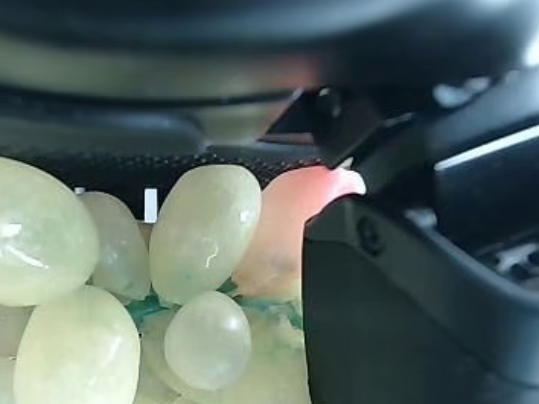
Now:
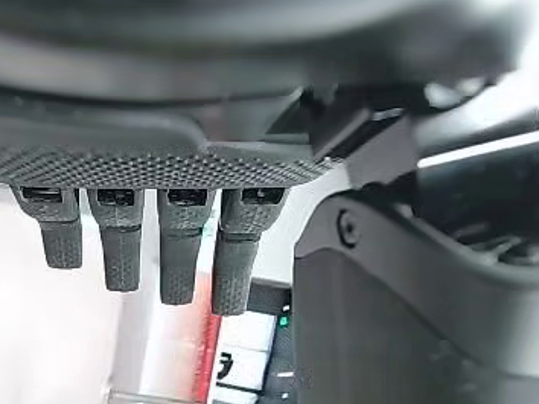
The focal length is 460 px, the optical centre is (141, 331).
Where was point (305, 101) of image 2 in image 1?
on the gripper
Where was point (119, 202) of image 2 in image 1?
on the gripper
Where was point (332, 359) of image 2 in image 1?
on the gripper
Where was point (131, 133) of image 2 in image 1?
on the gripper
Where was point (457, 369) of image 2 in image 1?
on the gripper
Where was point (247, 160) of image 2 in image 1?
on the gripper
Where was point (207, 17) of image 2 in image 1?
on the gripper
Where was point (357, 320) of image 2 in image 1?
on the gripper
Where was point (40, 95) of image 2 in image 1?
on the gripper
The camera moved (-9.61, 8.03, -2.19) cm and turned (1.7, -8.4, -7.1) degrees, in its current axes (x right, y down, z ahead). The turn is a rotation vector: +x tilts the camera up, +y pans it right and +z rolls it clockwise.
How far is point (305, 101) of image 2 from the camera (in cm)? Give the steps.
Match in image 1: it moves with the camera, so can't triangulate
Estimated depth ≈ 5.8 cm
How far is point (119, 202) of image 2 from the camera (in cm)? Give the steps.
Match in image 1: it moves with the camera, so can't triangulate
Estimated depth ≈ 12.6 cm
